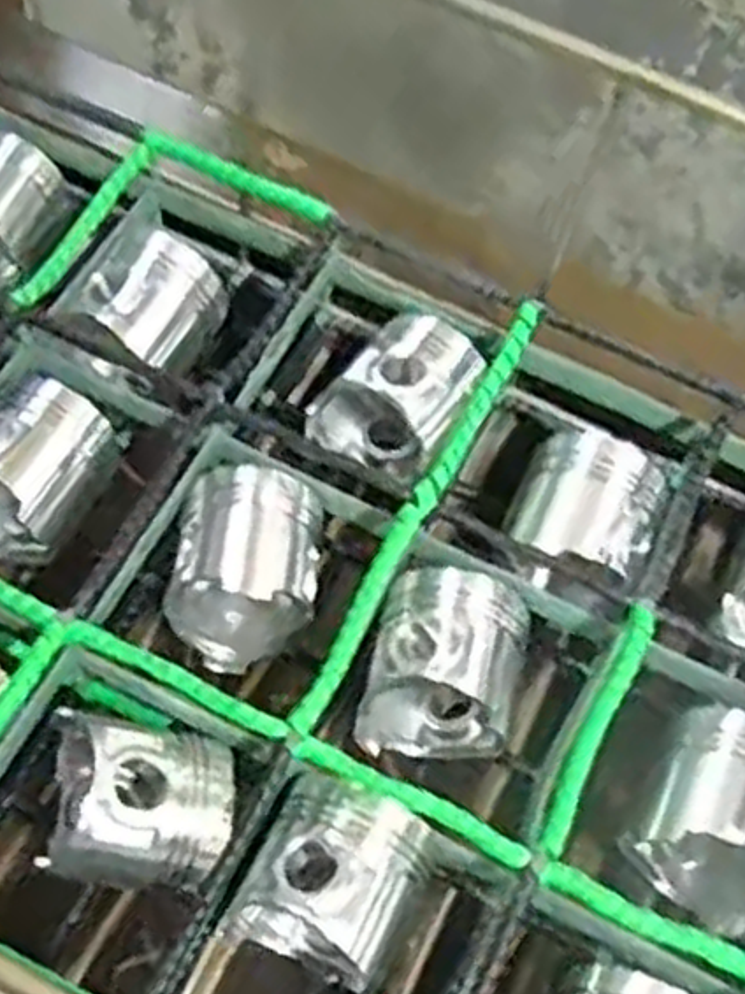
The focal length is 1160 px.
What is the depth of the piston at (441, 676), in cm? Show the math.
Opposite edges: (467, 569), (422, 762)
Physical span ≈ 10.9 cm
Span in pixels = √((467 − 422)² + (762 − 569)²) = 198 px
Distance = focal length × physical span ÷ span in pixels = 1160 × 10.9 ÷ 198 = 63.9 cm
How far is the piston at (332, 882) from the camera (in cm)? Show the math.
Opposite edges: (390, 798), (307, 969)
Physical span ≈ 9.8 cm
Span in pixels = √((390 − 307)² + (969 − 798)²) = 190 px
Distance = focal length × physical span ÷ span in pixels = 1160 × 9.8 ÷ 190 = 59.8 cm
